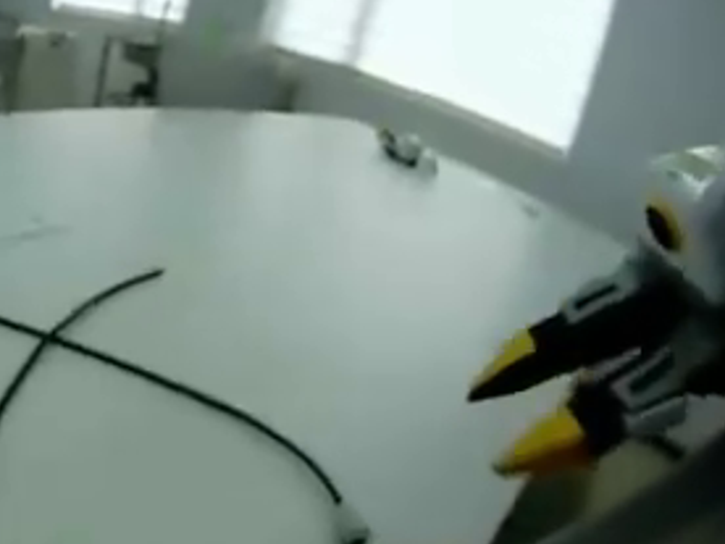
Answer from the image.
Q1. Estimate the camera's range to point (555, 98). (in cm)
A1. 216.8 cm

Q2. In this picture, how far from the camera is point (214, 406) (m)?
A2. 0.416 m

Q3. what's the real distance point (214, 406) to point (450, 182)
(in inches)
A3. 50.7 in

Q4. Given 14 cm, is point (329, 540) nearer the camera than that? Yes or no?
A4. no

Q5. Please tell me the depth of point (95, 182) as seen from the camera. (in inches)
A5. 30.0 in

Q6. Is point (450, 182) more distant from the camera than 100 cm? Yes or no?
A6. yes

